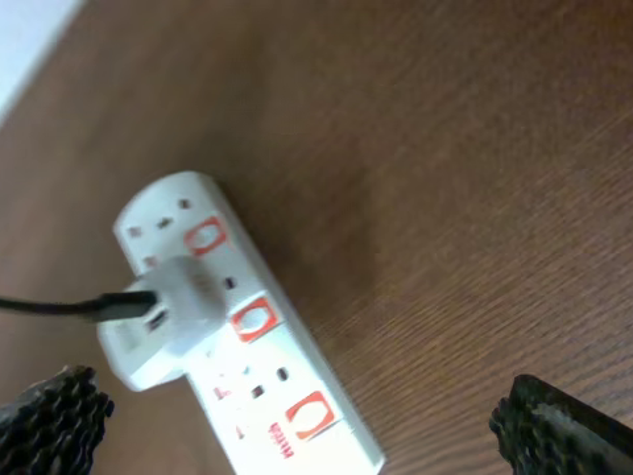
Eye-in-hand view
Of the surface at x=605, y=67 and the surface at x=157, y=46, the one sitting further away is the surface at x=157, y=46.
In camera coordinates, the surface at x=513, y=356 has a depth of 19.4 centimeters.
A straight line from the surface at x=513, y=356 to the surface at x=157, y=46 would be 30.5 centimeters long.
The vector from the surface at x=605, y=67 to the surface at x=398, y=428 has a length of 19.1 centimeters.
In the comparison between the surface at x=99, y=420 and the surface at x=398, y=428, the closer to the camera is the surface at x=99, y=420.
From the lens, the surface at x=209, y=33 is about 28.9 centimeters away.
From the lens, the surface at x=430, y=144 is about 21.8 centimeters away.
